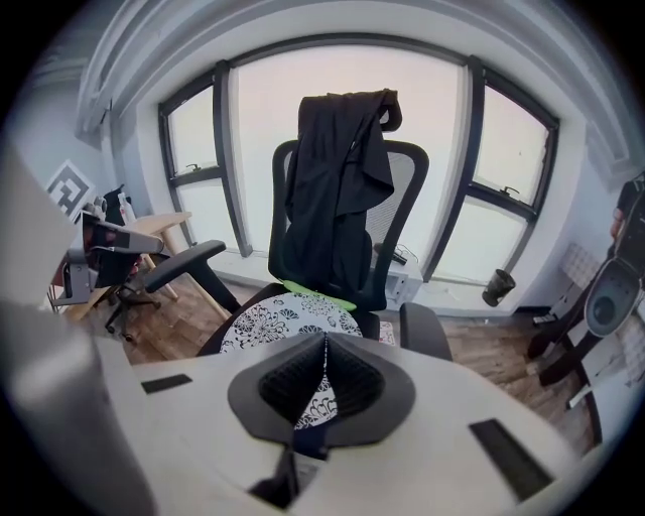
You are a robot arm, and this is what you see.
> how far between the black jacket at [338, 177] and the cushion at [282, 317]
472 millimetres.
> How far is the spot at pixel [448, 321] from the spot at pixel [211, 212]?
2324 millimetres.
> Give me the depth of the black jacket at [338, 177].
417 millimetres.
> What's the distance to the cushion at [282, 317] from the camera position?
474 millimetres.
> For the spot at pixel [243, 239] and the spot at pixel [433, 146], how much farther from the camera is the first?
653 millimetres.
